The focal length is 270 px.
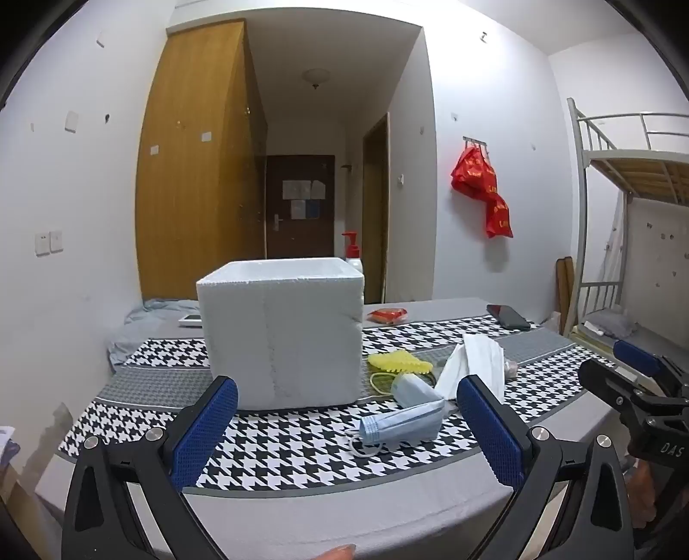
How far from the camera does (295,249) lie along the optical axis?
393.4 cm

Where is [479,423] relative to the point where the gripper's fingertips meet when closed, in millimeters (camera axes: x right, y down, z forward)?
(50, 12, -48)

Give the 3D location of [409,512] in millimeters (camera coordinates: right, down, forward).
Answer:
(52, 176, 163)

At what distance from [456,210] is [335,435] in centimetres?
156.8

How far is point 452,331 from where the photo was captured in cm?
53.7

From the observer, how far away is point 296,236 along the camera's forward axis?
12.728 feet

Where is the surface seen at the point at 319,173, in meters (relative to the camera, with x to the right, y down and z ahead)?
(-0.403, -1.919, 3.685)

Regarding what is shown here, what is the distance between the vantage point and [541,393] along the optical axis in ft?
0.98

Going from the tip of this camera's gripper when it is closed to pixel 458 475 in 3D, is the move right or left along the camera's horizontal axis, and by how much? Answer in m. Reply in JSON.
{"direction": "right", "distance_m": 0.107}

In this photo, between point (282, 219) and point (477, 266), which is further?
point (282, 219)

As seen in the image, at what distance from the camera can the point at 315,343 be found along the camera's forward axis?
281 millimetres

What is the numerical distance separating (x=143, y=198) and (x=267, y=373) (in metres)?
1.61

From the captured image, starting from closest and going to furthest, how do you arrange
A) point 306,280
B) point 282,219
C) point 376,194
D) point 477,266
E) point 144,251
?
point 306,280 → point 144,251 → point 477,266 → point 376,194 → point 282,219

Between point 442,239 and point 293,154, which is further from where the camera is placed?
point 293,154

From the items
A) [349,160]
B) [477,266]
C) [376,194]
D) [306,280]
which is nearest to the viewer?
[306,280]

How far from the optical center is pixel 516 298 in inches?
69.50

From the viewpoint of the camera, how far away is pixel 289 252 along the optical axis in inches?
154.43

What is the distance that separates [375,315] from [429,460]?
15.53 inches

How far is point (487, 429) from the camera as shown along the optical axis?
0.252ft

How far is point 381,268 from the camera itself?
2.93m

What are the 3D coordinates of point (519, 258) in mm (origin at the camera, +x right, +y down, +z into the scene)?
(1310, -316, 1678)

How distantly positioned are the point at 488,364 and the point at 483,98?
1.98 m

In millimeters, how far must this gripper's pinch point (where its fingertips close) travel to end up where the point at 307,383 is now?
179

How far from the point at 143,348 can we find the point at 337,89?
312.3 centimetres

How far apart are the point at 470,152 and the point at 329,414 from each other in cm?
167.7

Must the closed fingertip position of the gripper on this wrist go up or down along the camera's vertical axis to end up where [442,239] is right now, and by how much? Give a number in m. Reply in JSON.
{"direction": "up", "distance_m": 0.402}

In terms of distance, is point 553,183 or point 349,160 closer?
point 553,183
